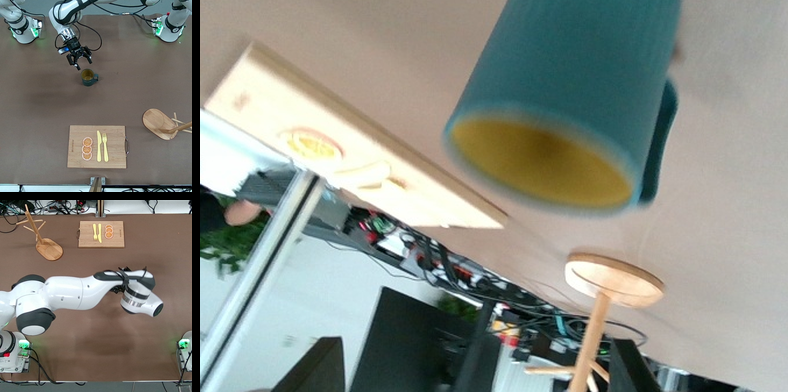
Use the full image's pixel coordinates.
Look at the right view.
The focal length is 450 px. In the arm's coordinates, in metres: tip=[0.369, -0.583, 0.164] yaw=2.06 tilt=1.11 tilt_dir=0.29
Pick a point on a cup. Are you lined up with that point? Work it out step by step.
Cup: at (577, 73)
Where the gripper would land if lowered straight down: (559, 141)
Error right in the picture ≈ 0.002 m
Error up in the picture ≈ 0.046 m
Picture right, in the arm's axes = (cos(yaw), sin(yaw)) = (cos(2.06), sin(2.06)) = (-0.470, 0.883)
Picture up, in the arm's axes = (-sin(yaw), cos(yaw)) = (-0.883, -0.470)
Move = error right × picture right + error up × picture up = 0.002 × (-0.470, 0.883) + 0.046 × (-0.883, -0.470) = (-0.042, -0.020) m
Target = tip + move = (0.369, -0.583) + (-0.042, -0.020) = (0.327, -0.603) m
Length of the move = √((-0.042)² + (-0.020)²) = 0.047 m
Lined up (within 0.02 m)? 0.047 ≥ 0.02, so no
